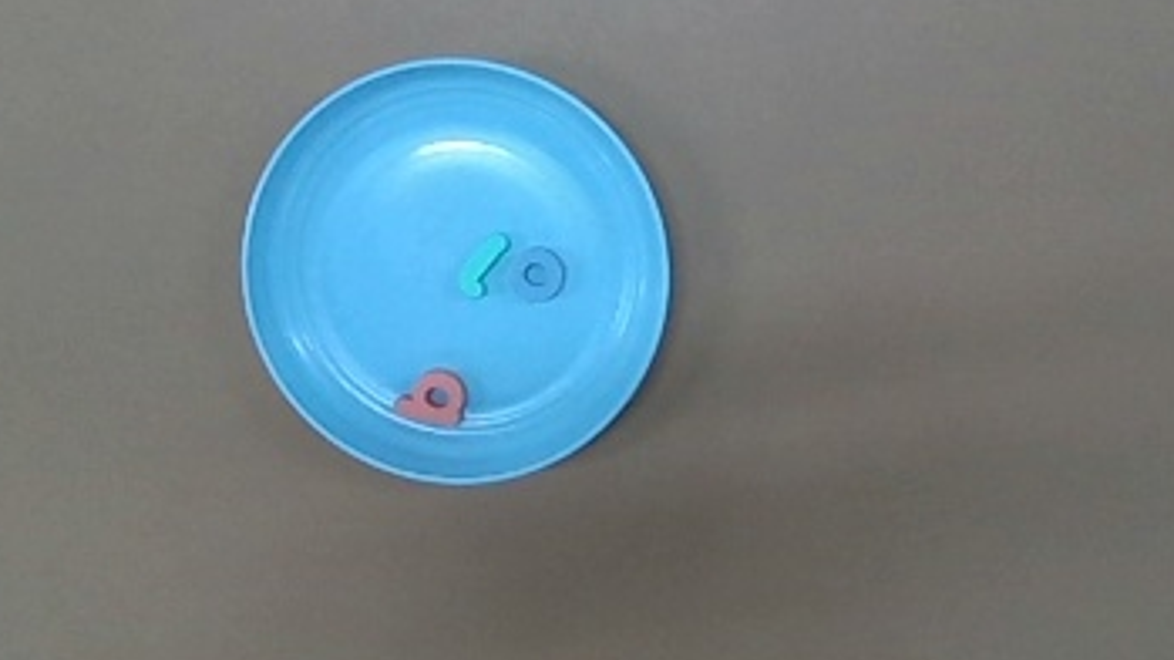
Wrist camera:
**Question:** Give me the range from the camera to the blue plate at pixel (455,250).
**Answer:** 61 centimeters

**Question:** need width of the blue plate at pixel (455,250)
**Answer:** 20 centimeters

